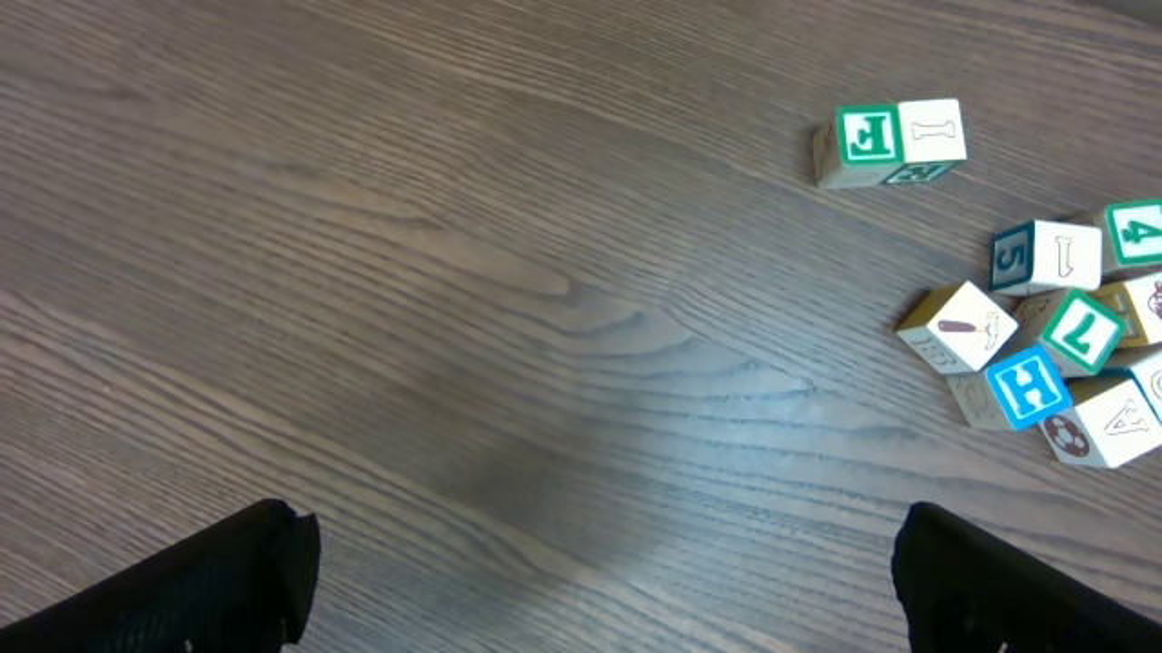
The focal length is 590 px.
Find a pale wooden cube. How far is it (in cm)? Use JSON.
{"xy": [957, 327], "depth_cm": 26.5}
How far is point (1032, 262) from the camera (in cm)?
27.0
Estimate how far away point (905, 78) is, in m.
0.313
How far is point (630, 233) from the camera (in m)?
0.303
